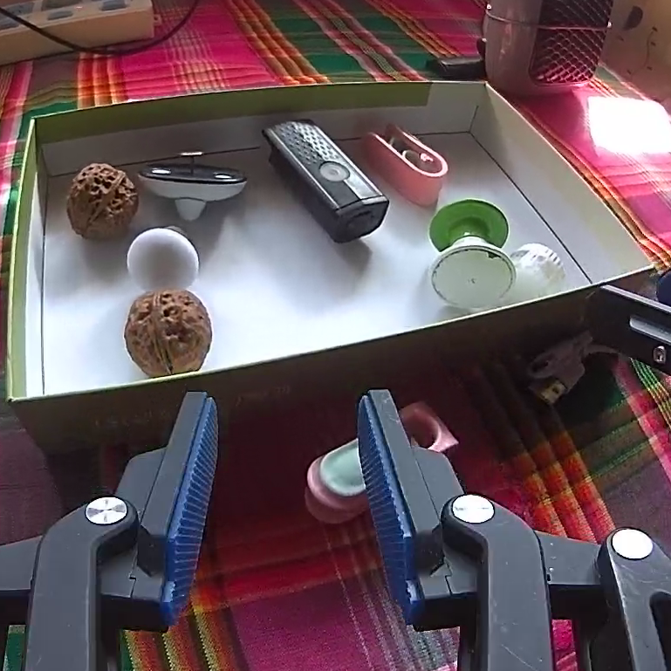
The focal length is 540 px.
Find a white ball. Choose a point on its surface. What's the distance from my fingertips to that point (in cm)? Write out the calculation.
Where the fingertips would meet: pixel (284, 410), depth ≈ 13.1 cm
White ball: pixel (161, 262), depth ≈ 18.6 cm
Forward = object depth − fingertip depth = 18.6 − 13.1 = 5.5 cm
Right of the fingertips ≈ -4.3 cm
Down from the fingertips ≈ -3.8 cm
Straight-line distance = √(forward² + right² + down²) = √(5.5² + (-4.3)² + (-3.8)²) = 7.9 cm
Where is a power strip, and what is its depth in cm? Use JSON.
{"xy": [118, 13], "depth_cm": 34.8}
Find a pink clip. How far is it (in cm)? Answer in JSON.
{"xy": [404, 159], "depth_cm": 24.3}
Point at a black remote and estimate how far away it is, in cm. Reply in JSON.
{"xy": [336, 191], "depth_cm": 21.5}
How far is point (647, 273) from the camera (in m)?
0.187
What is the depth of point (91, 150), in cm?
23.9
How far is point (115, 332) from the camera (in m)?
0.186
